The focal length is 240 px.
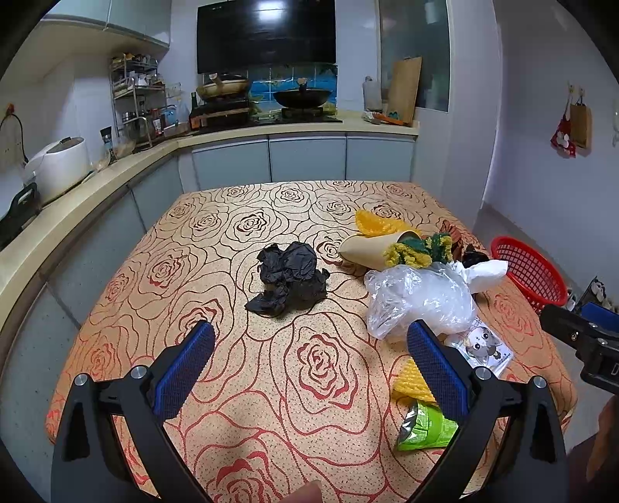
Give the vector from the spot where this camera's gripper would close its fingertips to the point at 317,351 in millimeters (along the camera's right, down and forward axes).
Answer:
(8, 56, 87)

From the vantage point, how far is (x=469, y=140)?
0.790m

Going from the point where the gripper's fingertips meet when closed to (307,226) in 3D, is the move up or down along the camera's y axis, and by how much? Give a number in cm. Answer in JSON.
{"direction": "up", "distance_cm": 8.8}

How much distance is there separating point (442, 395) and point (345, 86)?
5.629 ft

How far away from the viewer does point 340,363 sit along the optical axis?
0.206 m

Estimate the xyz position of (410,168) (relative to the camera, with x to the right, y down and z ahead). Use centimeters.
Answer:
(54.2, -47.5, 113.3)

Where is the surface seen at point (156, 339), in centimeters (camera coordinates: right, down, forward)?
(-17.4, 9.3, 21.9)

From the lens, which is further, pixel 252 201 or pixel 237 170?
pixel 237 170

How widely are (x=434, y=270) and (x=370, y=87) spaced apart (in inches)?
62.19

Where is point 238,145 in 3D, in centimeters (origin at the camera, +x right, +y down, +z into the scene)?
(-31.5, -50.1, 95.3)

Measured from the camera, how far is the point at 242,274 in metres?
0.310

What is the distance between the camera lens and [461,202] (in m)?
0.990

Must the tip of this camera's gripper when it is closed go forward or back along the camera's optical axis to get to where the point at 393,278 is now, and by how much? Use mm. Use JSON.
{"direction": "forward", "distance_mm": 55}

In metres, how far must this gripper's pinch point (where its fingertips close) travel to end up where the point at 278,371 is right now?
0.102

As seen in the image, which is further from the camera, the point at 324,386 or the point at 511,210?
the point at 511,210

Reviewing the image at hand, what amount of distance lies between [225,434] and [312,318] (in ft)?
0.488

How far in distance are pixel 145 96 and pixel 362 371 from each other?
157.1cm

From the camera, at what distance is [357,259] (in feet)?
0.913

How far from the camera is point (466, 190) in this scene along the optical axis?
950mm

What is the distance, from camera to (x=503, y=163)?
5.268ft

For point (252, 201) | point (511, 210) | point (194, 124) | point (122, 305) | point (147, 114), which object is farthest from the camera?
point (511, 210)

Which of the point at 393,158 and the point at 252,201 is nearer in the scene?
the point at 252,201

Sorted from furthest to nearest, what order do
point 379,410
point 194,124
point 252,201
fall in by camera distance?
1. point 194,124
2. point 252,201
3. point 379,410

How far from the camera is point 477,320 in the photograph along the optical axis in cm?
19.7

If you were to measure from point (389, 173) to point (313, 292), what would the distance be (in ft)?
3.581

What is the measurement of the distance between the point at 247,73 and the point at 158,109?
0.599 metres

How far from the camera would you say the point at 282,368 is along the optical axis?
0.666 feet
